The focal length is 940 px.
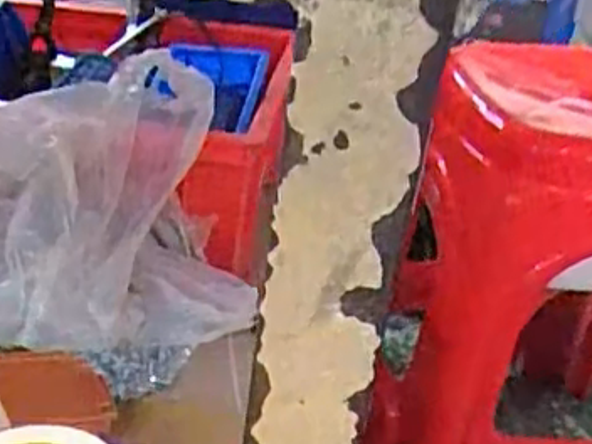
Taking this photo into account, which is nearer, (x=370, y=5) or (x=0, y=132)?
(x=370, y=5)

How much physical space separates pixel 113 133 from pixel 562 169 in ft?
1.322

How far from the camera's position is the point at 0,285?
0.635 metres

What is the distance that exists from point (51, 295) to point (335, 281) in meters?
0.387

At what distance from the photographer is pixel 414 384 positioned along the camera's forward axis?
0.981 metres

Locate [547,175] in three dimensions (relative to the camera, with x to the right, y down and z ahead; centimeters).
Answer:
(22.1, -3.9, 86.9)

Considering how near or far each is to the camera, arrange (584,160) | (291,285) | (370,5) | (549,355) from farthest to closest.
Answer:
(549,355) → (584,160) → (291,285) → (370,5)

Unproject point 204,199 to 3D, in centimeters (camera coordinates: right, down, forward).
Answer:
(-7.7, -1.9, 78.3)

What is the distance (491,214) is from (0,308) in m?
0.482

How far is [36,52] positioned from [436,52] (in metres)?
0.805

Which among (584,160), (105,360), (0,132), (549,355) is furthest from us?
(549,355)

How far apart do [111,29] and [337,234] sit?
718mm

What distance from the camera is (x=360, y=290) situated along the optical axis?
295 mm

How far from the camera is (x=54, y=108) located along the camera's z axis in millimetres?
722

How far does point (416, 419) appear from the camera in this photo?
38.33 inches

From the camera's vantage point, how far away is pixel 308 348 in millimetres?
306

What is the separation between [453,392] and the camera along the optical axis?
3.141ft

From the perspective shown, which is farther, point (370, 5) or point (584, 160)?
point (584, 160)

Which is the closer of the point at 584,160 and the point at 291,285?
the point at 291,285

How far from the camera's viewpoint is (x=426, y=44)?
0.833 feet

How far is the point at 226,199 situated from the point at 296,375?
1.570ft

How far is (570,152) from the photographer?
34.55 inches

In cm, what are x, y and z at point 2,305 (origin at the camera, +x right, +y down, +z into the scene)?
(-20.0, 5.6, 62.2)
